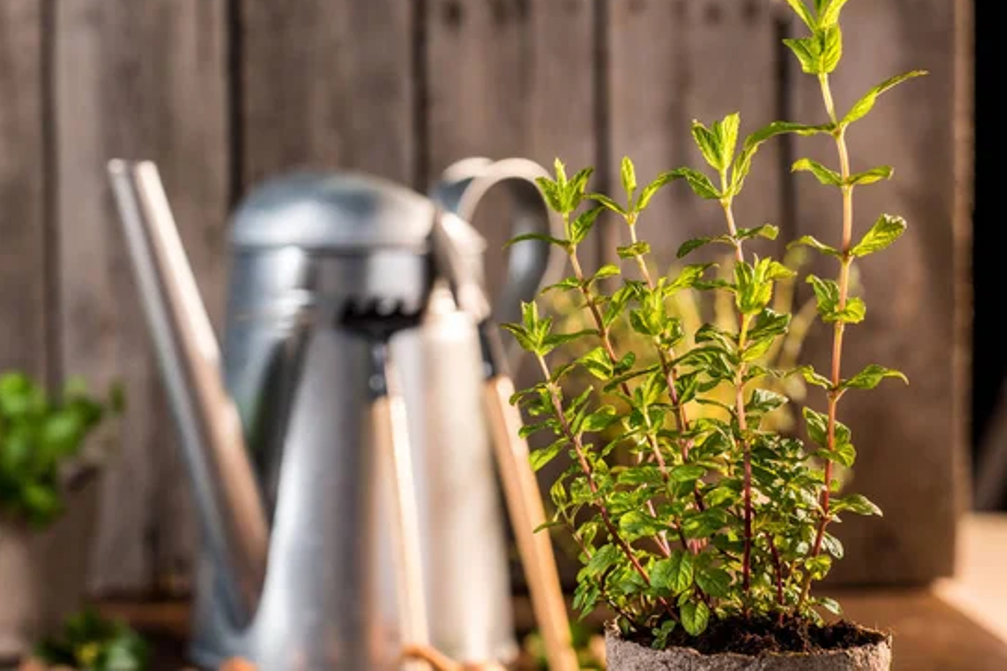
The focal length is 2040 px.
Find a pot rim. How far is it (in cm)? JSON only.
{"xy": [686, 651], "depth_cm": 66.9}
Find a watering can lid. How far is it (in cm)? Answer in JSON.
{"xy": [339, 214], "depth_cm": 115.8}
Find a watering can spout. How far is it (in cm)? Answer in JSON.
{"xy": [194, 383], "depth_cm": 115.6}
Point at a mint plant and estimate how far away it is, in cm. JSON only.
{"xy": [705, 383], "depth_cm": 70.0}
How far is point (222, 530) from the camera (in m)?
1.156
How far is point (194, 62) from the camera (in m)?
1.443
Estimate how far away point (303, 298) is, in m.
1.162
